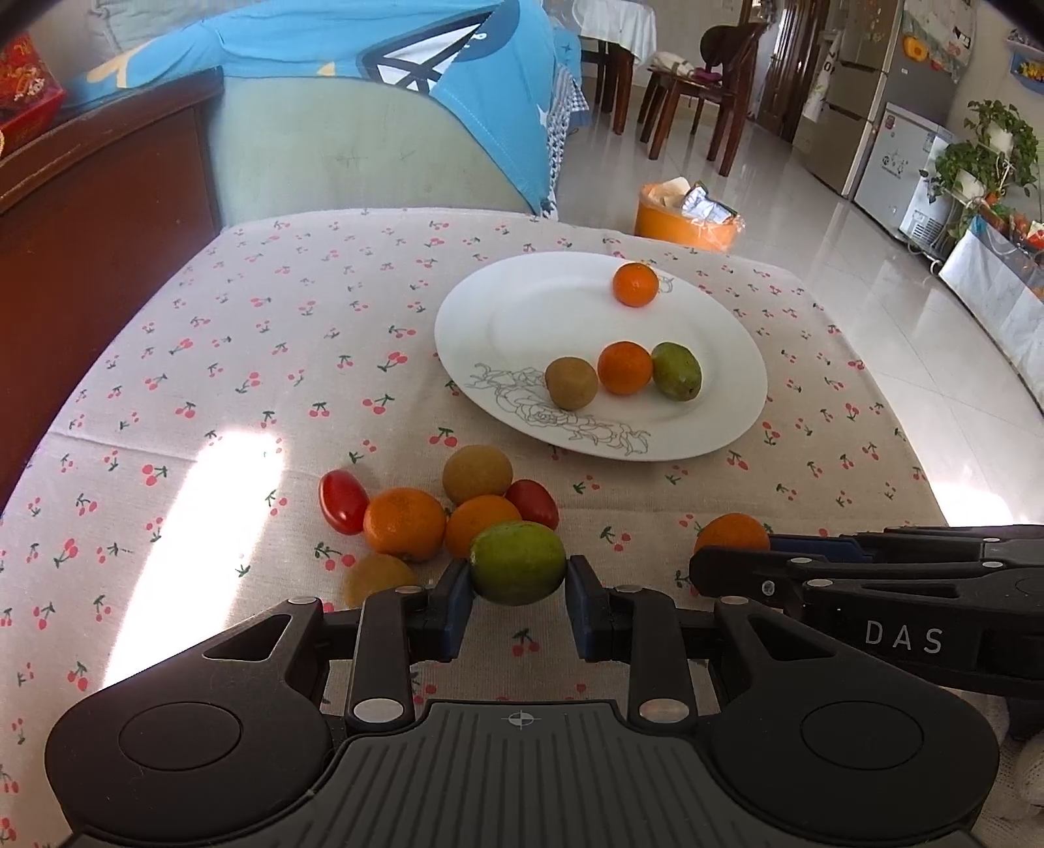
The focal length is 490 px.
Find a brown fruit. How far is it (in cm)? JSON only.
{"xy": [480, 469], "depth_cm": 20.2}
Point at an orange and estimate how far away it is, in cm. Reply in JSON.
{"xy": [404, 522], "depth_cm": 17.8}
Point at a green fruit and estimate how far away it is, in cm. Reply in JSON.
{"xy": [516, 558], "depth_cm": 14.2}
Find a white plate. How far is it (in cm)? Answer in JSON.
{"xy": [520, 313], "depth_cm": 30.9}
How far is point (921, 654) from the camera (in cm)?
7.5
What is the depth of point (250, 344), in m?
0.271
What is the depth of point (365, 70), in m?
0.294
